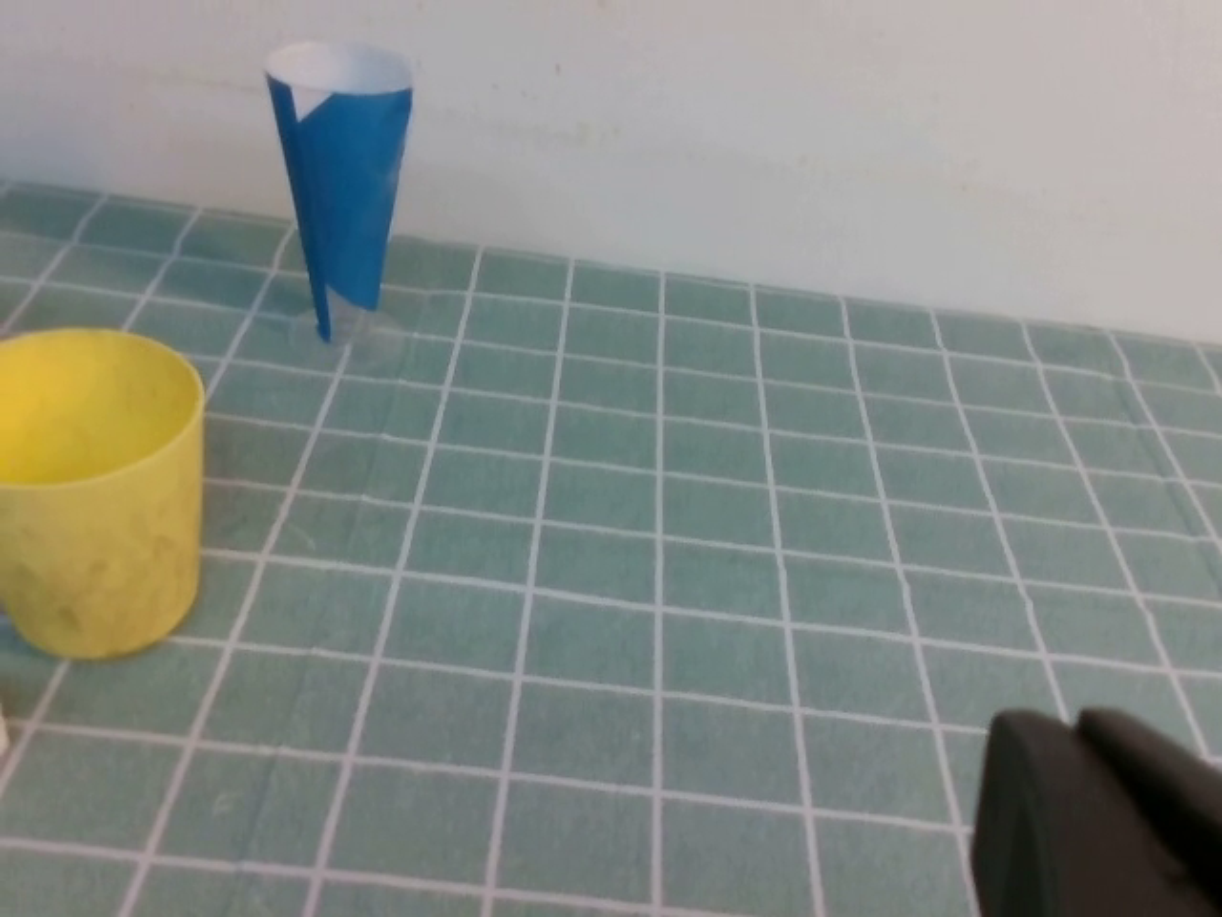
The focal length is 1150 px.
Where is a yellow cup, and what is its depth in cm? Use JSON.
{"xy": [100, 405], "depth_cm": 39.4}
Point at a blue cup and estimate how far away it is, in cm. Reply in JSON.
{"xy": [340, 96], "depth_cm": 45.5}
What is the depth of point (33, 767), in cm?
35.5
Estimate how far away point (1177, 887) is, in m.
0.081
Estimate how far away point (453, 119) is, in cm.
60.6
